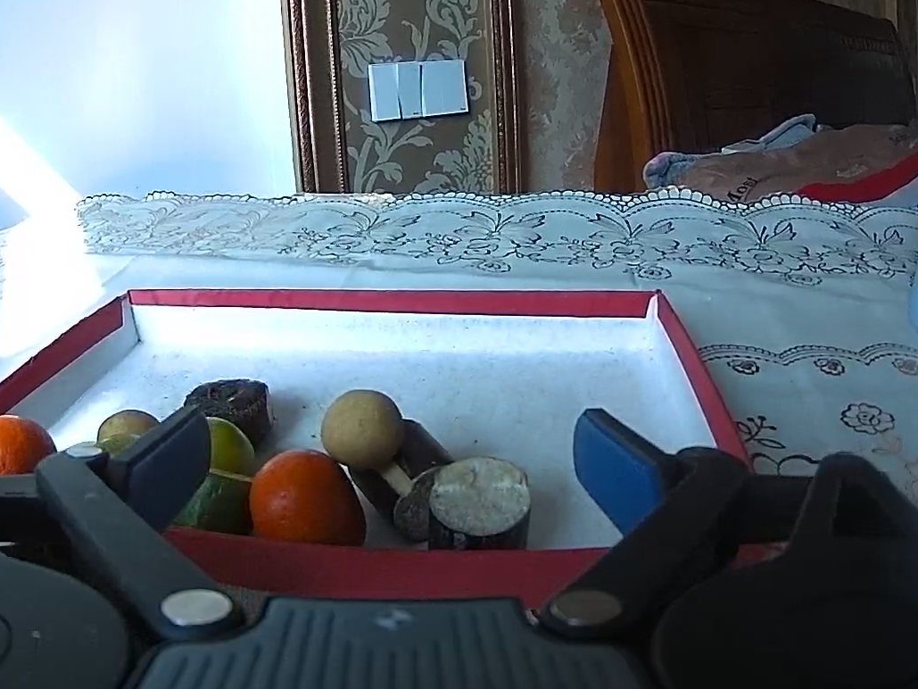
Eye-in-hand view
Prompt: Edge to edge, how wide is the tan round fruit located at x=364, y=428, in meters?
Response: 0.028 m

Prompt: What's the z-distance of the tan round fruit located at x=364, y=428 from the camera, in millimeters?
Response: 217 mm

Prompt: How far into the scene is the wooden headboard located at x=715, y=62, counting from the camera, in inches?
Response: 50.6 in

